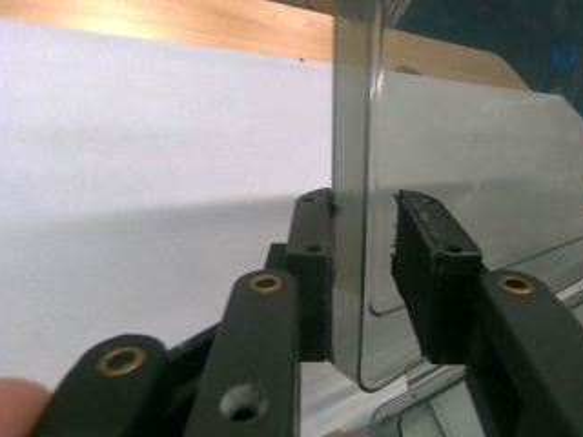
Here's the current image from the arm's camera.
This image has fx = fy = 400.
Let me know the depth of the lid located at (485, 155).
0.161m or so.
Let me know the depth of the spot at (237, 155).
0.180m or so.
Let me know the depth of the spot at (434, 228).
0.084m or so.
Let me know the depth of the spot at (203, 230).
0.150m or so.
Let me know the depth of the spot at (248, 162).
0.180m or so.
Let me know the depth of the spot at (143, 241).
0.138m or so.
